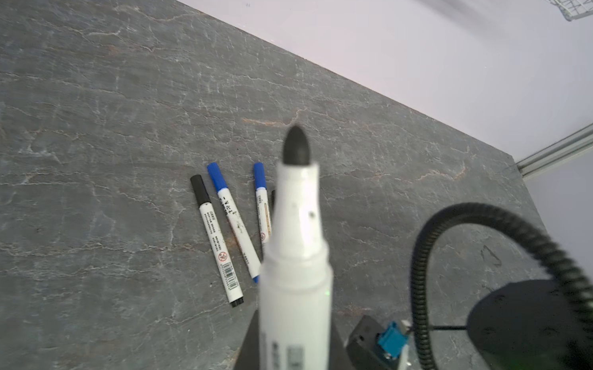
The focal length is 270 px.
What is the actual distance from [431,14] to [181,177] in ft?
1.531

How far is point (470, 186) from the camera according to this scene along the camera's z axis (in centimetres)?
55.9

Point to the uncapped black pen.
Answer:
[293,267]

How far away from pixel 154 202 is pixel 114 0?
309mm

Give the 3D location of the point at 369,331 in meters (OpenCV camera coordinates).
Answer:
(0.054, 0.100, 0.204)

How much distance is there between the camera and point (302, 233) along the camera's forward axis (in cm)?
5.4

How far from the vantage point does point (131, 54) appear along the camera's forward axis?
1.128 feet

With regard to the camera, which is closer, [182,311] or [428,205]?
[182,311]

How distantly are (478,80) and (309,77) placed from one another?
0.346 metres

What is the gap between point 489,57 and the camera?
0.507 metres

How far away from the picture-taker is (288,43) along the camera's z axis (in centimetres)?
49.0

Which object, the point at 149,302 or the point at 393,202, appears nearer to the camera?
the point at 149,302

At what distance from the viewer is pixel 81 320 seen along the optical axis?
0.706 feet

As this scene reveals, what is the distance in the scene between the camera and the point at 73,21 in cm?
32.7

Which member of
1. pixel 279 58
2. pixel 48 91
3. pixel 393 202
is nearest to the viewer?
pixel 48 91

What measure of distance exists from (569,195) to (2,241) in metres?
0.974

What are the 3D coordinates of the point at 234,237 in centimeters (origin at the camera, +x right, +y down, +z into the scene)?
(-6.9, 5.4, 30.0)

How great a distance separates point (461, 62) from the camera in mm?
517
